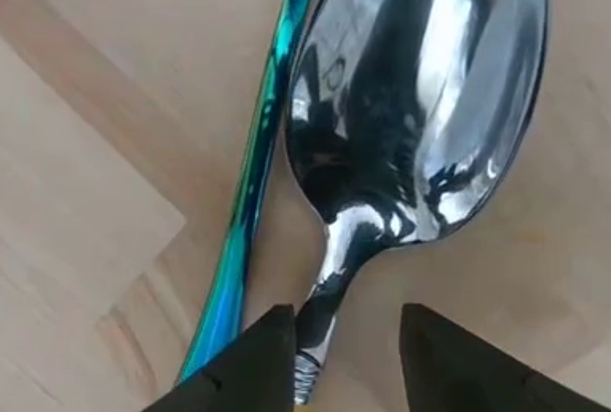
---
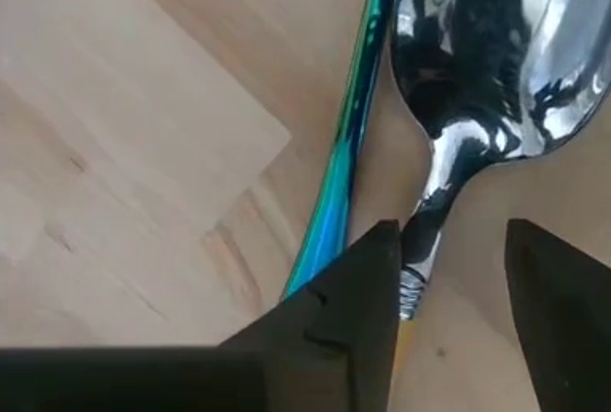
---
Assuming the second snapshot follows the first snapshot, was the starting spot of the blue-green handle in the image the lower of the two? yes
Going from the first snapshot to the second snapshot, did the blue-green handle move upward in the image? yes
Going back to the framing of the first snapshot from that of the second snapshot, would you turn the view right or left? right
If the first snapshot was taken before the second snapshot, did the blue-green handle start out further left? yes
